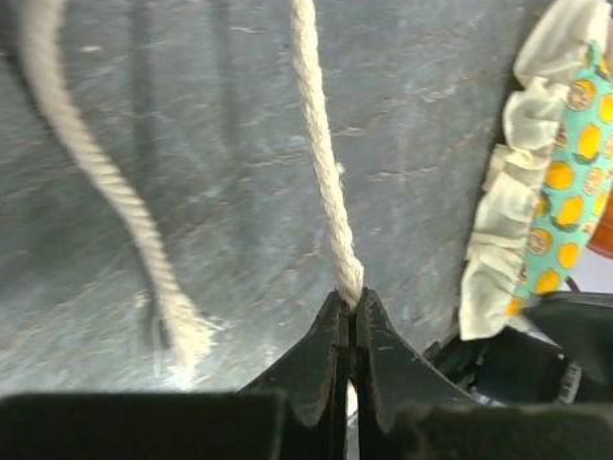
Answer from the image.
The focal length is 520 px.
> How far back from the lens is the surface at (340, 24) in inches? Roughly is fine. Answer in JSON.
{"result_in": 8}
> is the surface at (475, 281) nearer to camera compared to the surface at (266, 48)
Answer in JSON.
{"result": false}
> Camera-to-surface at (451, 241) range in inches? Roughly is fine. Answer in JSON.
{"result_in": 13}
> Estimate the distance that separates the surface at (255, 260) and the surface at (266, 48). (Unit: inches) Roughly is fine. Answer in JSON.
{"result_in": 3}
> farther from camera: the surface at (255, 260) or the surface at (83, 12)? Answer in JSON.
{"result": "surface at (255, 260)"}
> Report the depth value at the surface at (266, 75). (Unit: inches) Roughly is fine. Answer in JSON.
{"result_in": 7}
